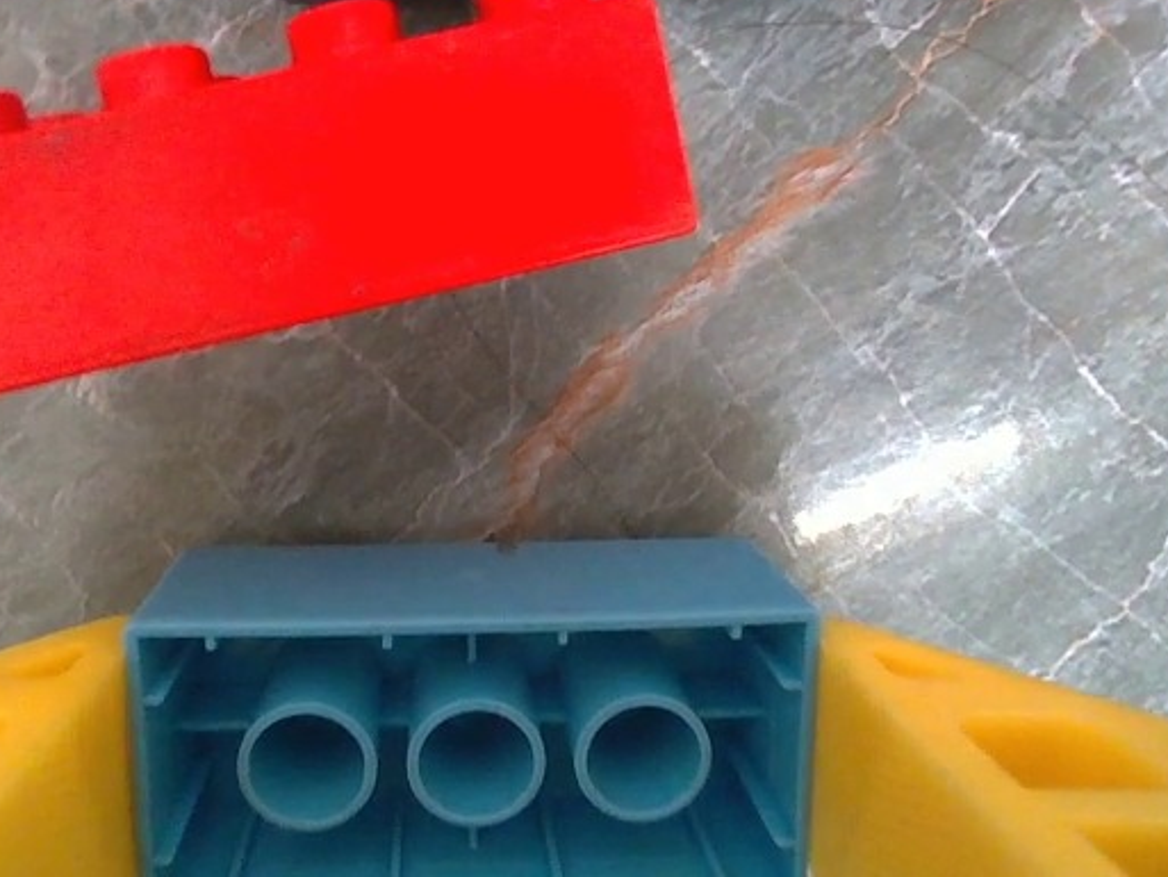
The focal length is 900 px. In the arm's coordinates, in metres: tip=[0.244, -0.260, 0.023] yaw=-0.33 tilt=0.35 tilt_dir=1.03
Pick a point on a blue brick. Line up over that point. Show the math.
Blue brick: at (547, 707)
Spot straight below the gripper: (473, 664)
Error right in the image ≈ 0.007 m
Error up in the image ≈ -0.002 m
Image right, in the arm's axes = (cos(yaw), sin(yaw)) = (cos(-0.33), sin(-0.33)) = (0.946, -0.324)
Image up, in the arm's axes = (-sin(yaw), cos(yaw)) = (0.324, 0.946)
Move = error right * image right + error up * image up = 0.007 * (0.946, -0.324) + (-0.002) * (0.324, 0.946) = (0.006, -0.004) m
New position = tip + move = (0.244, -0.260) + (0.006, -0.004) = (0.250, -0.264) m
Length of the move = sqrt(0.006^2 + (-0.004)^2) = 0.007 m
Lined up already (within 0.02 m)? 0.007 < 0.02, so yes
